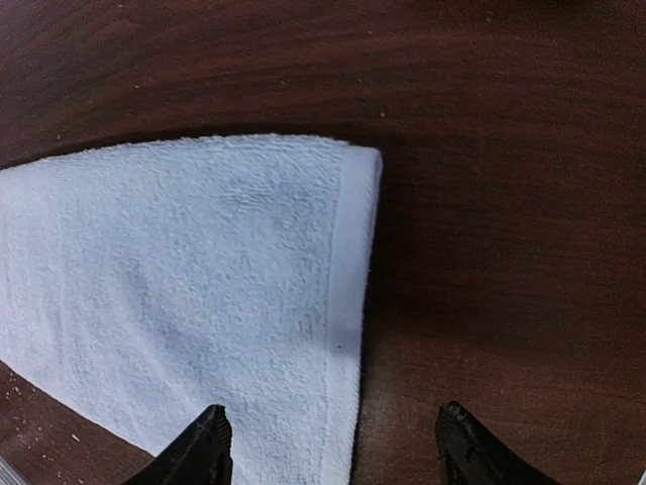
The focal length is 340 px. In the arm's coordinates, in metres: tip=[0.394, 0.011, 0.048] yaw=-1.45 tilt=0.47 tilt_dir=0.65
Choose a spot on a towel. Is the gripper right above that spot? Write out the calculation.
Towel: pixel (183, 277)
Where the gripper would land: (353, 384)
Gap right in the image ≈ -0.076 m
Gap up in the image ≈ 0.039 m
Image right, in the arm's axes = (cos(yaw), sin(yaw)) = (cos(-1.45), sin(-1.45)) = (0.121, -0.993)
Image up, in the arm's axes = (-sin(yaw), cos(yaw)) = (0.993, 0.121)
Move = gap right · image right + gap up · image up = -0.076 · (0.121, -0.993) + 0.039 · (0.993, 0.121) = (0.030, 0.080) m
Goal = tip + move = (0.394, 0.011) + (0.030, 0.080) = (0.424, 0.091) m
Length of the move = √(0.030² + 0.080²) = 0.085 m
Lined up (within 0.02 m)? 0.085 ≥ 0.02, so no
